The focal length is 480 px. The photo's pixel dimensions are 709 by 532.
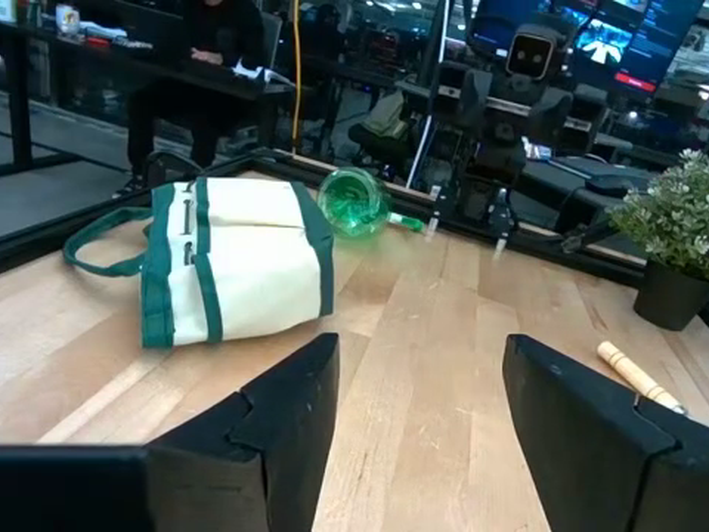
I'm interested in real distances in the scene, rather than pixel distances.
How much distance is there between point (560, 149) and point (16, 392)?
532 millimetres

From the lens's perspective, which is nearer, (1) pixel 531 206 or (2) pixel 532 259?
(2) pixel 532 259

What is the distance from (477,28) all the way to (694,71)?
9.803 ft

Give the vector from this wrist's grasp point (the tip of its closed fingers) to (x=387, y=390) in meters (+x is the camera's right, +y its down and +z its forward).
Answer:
(0.011, 0.076, 0.258)

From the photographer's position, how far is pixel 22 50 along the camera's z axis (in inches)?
102.79

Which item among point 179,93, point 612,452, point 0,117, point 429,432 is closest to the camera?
point 612,452

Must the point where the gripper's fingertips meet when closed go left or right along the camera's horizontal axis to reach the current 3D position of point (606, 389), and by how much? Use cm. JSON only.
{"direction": "right", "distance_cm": 2.6}

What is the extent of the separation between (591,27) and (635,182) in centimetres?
44.5

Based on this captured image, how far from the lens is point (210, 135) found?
256.0 cm

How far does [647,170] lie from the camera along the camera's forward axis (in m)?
1.36

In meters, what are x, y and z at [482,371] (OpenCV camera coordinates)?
(0.114, 0.094, 0.419)

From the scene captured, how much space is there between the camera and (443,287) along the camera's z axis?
1.836ft

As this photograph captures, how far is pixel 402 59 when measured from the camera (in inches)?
131.72

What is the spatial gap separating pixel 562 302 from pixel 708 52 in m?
3.65

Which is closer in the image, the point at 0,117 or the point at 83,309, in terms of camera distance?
the point at 83,309

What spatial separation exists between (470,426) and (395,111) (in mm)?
3200

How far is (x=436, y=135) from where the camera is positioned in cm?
121.0

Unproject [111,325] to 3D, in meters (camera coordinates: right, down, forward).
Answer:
(-0.180, 0.045, 0.362)

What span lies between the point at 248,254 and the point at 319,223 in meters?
0.08

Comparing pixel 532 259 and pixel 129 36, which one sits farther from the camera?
pixel 129 36

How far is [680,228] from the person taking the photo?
1.732 ft

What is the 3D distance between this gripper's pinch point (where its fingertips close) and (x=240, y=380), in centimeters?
25.8

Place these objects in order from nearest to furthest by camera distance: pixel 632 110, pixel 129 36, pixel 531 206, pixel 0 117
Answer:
pixel 531 206 → pixel 632 110 → pixel 129 36 → pixel 0 117

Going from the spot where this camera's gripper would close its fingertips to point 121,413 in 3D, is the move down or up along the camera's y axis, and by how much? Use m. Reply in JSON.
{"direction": "down", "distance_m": 0.068}

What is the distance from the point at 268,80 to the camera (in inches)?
96.85

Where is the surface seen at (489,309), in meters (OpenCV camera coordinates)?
(0.153, 0.049, 0.533)

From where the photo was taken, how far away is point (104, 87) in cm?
395.5
